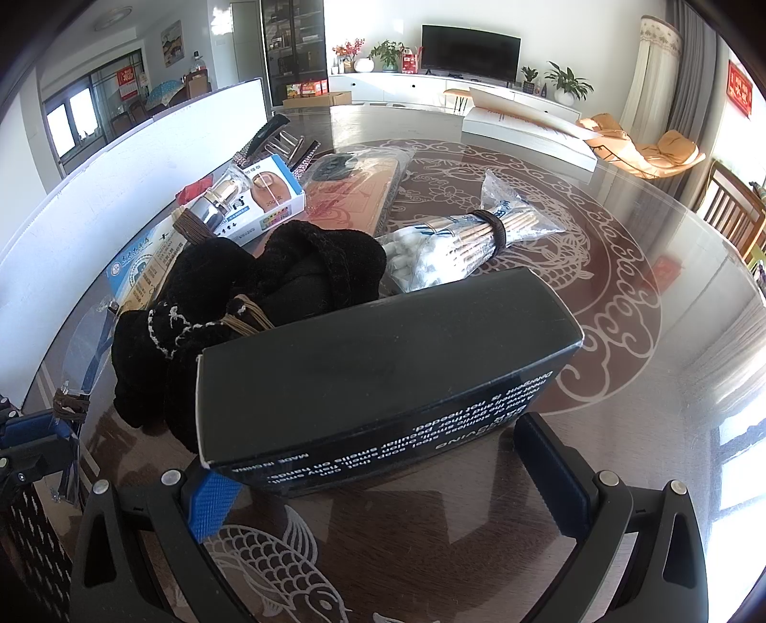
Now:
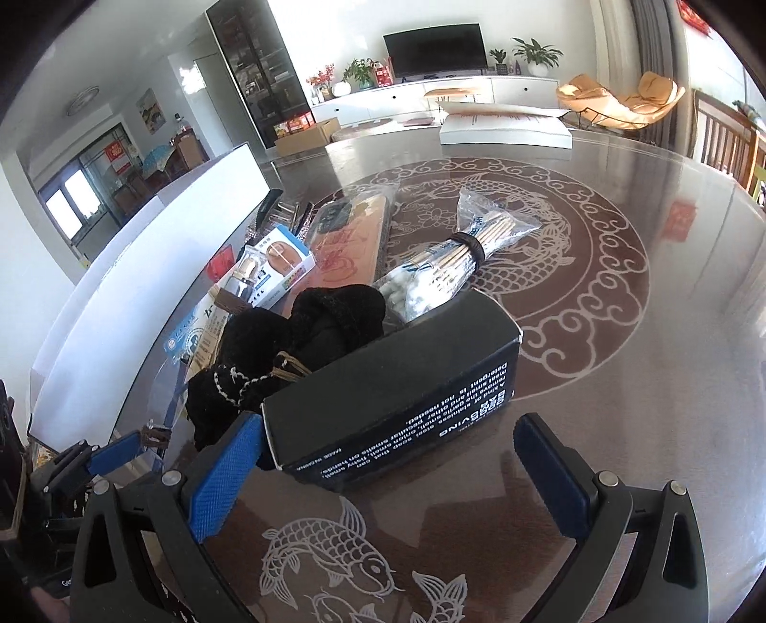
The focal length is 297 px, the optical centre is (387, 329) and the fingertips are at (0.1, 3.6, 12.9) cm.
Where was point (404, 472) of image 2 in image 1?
[375, 486]
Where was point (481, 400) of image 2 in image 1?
[501, 412]
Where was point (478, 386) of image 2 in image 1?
[511, 394]
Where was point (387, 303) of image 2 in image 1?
[388, 266]
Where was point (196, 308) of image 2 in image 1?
[152, 231]
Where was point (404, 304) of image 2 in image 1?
[411, 270]
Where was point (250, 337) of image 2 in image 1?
[206, 272]
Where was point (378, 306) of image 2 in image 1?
[380, 264]
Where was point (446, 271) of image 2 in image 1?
[466, 245]
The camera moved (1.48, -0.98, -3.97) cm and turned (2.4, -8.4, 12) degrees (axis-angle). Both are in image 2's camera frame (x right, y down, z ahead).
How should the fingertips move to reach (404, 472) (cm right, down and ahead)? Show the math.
Same point in image 1: (375, 486)
Lens distortion: large, but it has little effect on this depth
Corrected for the turn = (375, 486) rotated by (-2.4, 8.4, -12) degrees = (454, 499)
Shift in x = 454 - 404 = 50 px
Pixels from centre = 454 - 387 = 67 px
Depth = (focal length * move right - pixels from centre * move ahead) / shift = (297 * 1.48 - 67 * (-3.97)) / 50 = (439.56 - (-265.99)) / 50 = 705.55 / 50 = 14.1 cm
Right of the camera ~ 0.9 cm
Down from the camera ~ 7.4 cm
From the fingertips = (right, down, depth) - fingertips = (0.9, 7.4, 14.1) - (0.1, 3.6, 12.9) = (0.8, 3.8, 1.2) cm
Between the fingers? no
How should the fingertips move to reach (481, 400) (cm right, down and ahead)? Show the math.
Same point in image 1: (501, 412)
Lens distortion: small
Corrected for the turn = (501, 412) rotated by (-2.4, 8.4, -12) degrees = (574, 400)
Shift in x = 574 - 481 = 93 px
Pixels from centre = 574 - 387 = 187 px
Depth = (focal length * move right - pixels from centre * move ahead) / shift = (297 * 1.48 - 187 * (-3.97)) / 93 = (439.56 - (-742.39)) / 93 = 1181.95 / 93 = 12.7 cm
Right of the camera ~ 4.3 cm
Down from the camera ~ 3.2 cm
From the fingertips = (right, down, depth) - fingertips = (4.3, 3.2, 12.7) - (0.1, 3.6, 12.9) = (4.2, -0.4, -0.2) cm
Between the fingers? maybe
